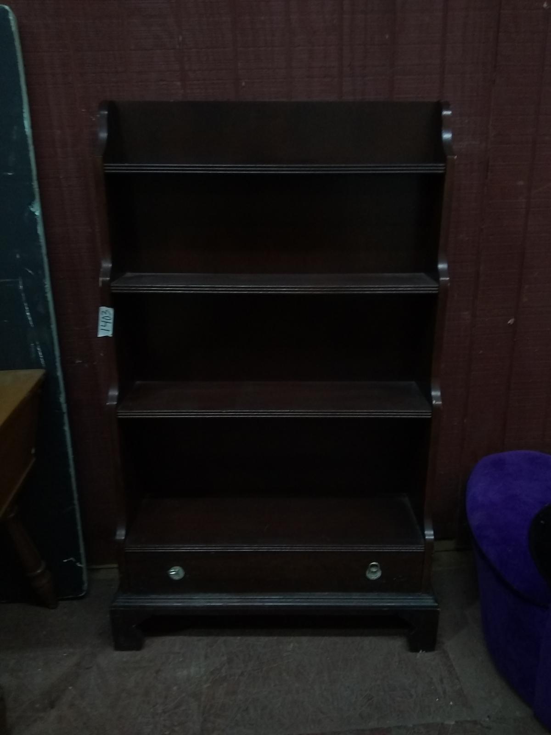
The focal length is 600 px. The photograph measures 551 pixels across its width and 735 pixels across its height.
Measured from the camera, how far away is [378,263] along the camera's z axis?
1.78 meters

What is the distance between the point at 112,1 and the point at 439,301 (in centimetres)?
121

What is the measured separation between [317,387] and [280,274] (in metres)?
0.37

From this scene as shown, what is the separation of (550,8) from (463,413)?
1222 mm

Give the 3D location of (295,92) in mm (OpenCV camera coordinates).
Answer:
(57, -790, 1720)

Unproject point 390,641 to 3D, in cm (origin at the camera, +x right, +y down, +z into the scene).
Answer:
(35, 83, 182)

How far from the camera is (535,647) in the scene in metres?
1.54

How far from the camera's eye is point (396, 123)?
1660 millimetres

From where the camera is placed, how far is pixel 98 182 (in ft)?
4.89

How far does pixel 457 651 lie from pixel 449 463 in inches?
23.5

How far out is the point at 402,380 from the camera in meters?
1.88

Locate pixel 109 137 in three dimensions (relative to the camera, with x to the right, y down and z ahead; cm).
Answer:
(-43, -59, 155)

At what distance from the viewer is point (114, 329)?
159 centimetres

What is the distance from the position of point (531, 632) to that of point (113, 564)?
1381 mm

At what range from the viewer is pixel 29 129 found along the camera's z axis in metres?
1.63

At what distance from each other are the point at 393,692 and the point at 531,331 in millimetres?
1179

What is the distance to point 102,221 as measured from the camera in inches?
60.2

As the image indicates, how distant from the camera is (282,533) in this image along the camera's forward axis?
70.6 inches
